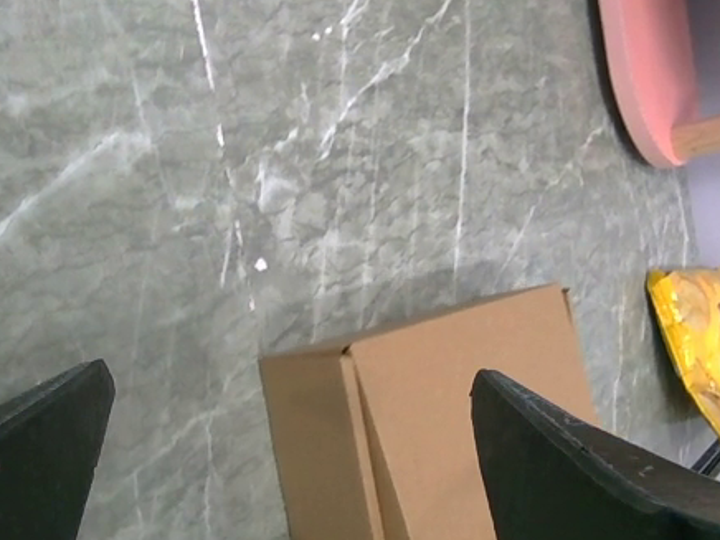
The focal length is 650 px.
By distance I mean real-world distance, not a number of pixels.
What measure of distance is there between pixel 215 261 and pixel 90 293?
0.055 m

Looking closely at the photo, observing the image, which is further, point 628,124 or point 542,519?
point 628,124

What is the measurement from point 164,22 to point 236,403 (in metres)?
0.156

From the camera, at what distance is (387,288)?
33.5cm

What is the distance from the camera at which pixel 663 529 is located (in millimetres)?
68

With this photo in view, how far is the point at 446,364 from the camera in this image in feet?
0.900

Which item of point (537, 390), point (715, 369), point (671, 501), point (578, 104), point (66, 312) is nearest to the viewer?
point (671, 501)

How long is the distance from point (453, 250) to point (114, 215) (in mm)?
209

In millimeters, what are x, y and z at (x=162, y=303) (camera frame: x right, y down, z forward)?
(-75, 13, 240)

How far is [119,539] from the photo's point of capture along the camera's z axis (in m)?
0.216

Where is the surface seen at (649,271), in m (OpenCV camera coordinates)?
(0.260, 0.002, 0.600)

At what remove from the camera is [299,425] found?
0.835ft

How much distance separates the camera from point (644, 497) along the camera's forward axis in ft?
0.254

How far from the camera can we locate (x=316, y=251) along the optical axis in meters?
0.302

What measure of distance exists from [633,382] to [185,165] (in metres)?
0.438

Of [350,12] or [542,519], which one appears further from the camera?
[350,12]

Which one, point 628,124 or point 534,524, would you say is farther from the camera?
point 628,124

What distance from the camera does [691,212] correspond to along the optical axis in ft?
2.314

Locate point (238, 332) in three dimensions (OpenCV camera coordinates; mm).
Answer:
(-50, 26, 264)

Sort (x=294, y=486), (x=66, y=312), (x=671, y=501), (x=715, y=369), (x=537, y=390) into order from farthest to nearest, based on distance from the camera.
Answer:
(x=715, y=369), (x=537, y=390), (x=294, y=486), (x=66, y=312), (x=671, y=501)

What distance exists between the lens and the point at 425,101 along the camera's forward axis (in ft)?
1.246

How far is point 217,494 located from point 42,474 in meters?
0.148

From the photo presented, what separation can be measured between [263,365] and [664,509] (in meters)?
0.207
